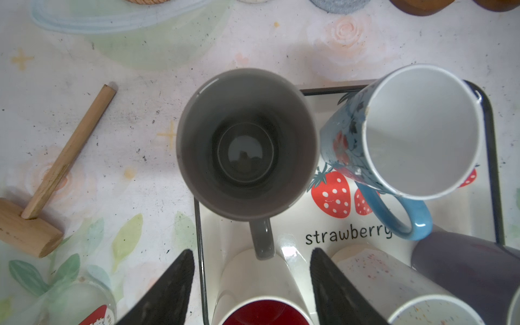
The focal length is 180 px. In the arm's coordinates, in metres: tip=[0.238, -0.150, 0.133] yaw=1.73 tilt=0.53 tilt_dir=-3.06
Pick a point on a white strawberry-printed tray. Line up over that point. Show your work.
White strawberry-printed tray: pixel (455, 215)
Spot straight below the gripper: (250, 245)
Gap right in the image ≈ 0.259 m
Gap up in the image ≈ -0.010 m, after correcting for the viewing angle (in raw pixels, the point is above the landing spot)
Image right, in the arm's axes = (cos(yaw), sin(yaw)) = (cos(1.73), sin(1.73)) = (-0.159, 0.987)
Image up, in the arm's axes = (-sin(yaw), cos(yaw)) = (-0.987, -0.159)
Move = gap right * image right + gap up * image up = 0.259 * (-0.159, 0.987) + (-0.010) * (-0.987, -0.159) = (-0.031, 0.257) m
Goal = tip + move = (0.238, -0.150) + (-0.031, 0.257) = (0.207, 0.107) m
Distance to move = sqrt((-0.031)^2 + 0.257^2) = 0.259 m
Lined up before the move (within 0.02 m)? 0.259 >= 0.02, so no
